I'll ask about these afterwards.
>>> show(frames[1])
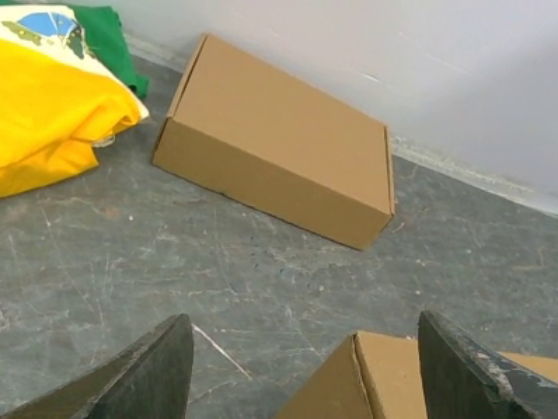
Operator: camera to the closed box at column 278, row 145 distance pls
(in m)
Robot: 0.591 metres
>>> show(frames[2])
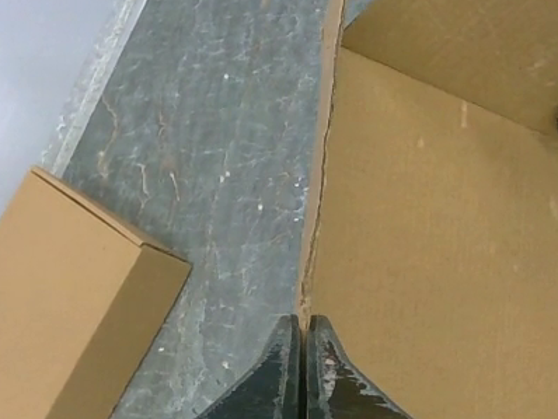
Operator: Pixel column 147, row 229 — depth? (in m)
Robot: 0.532 metres
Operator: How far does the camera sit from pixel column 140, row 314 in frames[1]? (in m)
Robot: 0.455 metres
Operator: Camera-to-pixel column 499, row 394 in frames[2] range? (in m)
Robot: 0.218 metres
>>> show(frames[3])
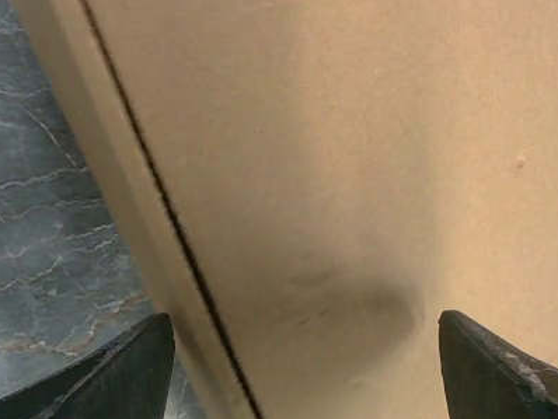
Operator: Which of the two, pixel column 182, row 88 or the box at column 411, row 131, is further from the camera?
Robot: the box at column 411, row 131
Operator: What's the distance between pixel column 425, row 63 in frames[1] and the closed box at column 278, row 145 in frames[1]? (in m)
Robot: 0.269 metres
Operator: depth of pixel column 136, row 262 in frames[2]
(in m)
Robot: 0.442 metres
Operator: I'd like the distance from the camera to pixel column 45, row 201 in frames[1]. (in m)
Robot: 0.491 metres
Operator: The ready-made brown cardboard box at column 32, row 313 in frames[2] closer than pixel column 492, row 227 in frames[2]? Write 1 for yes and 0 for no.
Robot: 0
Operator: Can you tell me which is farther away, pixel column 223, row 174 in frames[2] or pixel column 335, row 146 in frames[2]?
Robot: pixel column 223, row 174 in frames[2]
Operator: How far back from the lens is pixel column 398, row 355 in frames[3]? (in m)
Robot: 0.149 metres
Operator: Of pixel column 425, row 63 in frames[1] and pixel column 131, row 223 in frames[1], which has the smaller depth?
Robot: pixel column 131, row 223 in frames[1]
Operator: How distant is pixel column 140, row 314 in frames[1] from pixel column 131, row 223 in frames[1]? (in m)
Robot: 0.098 metres
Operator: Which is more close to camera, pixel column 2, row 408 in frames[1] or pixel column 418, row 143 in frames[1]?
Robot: pixel column 2, row 408 in frames[1]
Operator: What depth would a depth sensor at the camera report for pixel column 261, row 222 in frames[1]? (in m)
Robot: 0.595 metres
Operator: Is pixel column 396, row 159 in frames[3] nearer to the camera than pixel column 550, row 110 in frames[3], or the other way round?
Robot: pixel column 396, row 159 in frames[3]
